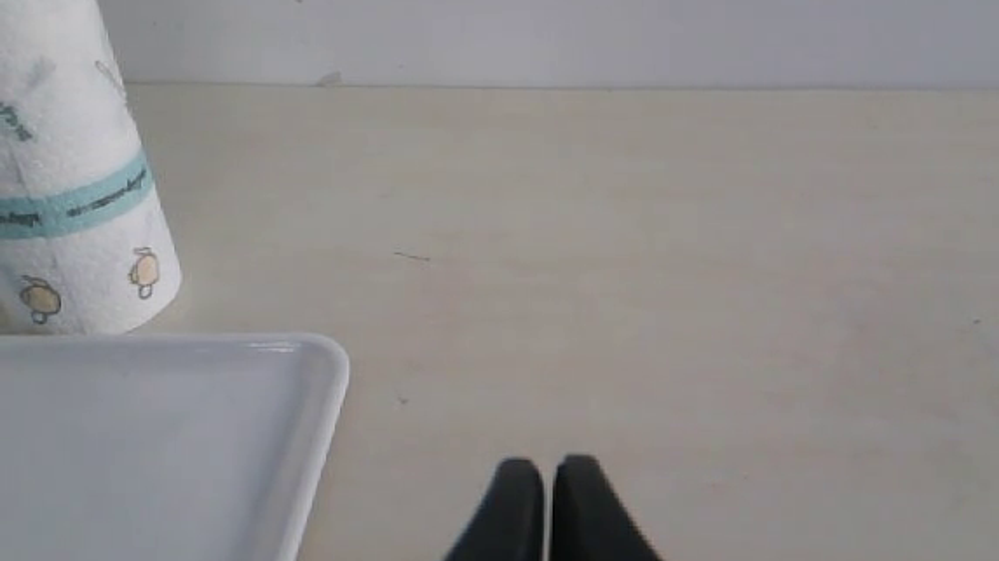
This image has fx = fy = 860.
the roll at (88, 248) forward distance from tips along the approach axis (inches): 11.0
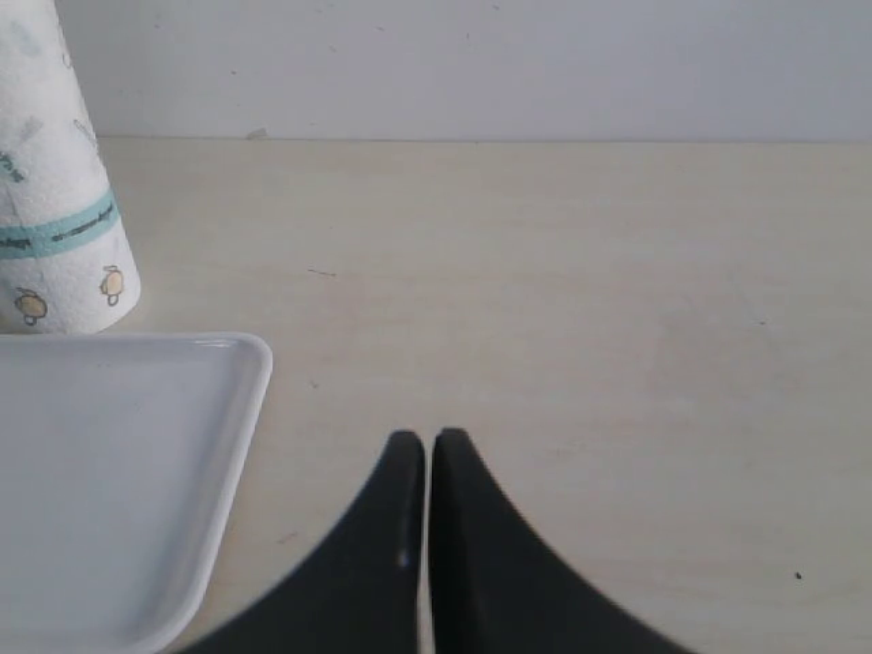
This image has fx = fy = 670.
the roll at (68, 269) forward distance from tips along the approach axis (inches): 11.0
